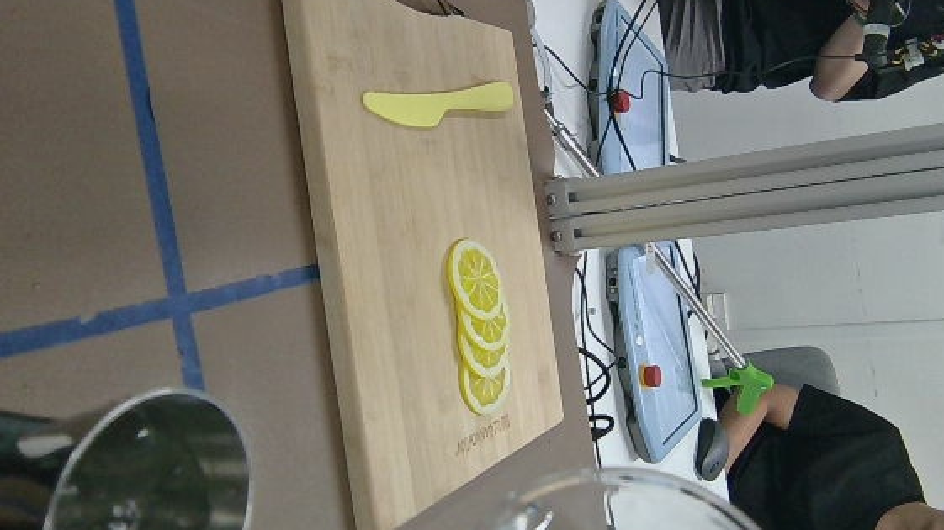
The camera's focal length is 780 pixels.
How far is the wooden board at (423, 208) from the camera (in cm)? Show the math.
True span ≈ 32.3 cm
Opposite edges: (395, 2), (462, 483)
Span in pixels = √((462 - 395)² + (483 - 2)²) = 486 px
Depth = focal length × true span / span in pixels = 780 × 32.3 / 486 = 51.8 cm
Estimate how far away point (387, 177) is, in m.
0.49
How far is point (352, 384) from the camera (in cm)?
44.7
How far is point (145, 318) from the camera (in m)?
0.35
